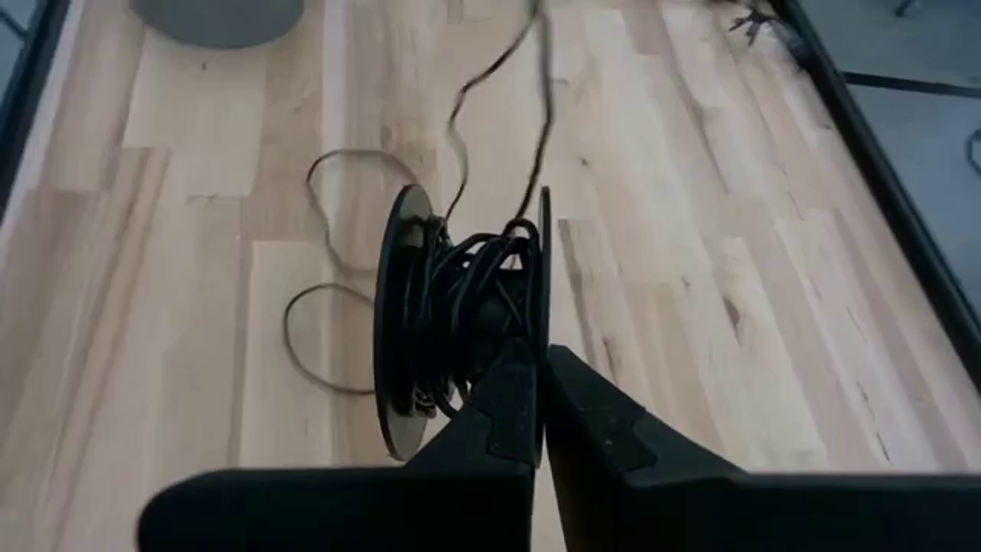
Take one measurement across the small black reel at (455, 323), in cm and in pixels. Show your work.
Real span ≈ 3.9 cm
Opposite edges: (374, 323), (547, 325)
Apparent span = sqrt((547 - 374)^2 + (325 - 323)^2) = 173 px
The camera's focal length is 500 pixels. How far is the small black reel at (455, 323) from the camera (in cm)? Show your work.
Depth = focal length * real span / apparent span = 500 * 3.9 / 173 = 11.3 cm
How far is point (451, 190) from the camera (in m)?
0.385
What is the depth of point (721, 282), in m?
0.406
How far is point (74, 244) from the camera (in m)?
0.302
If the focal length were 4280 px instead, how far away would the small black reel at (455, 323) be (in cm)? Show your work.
Depth = focal length * real span / apparent span = 4280 * 3.9 / 173 = 96.5 cm
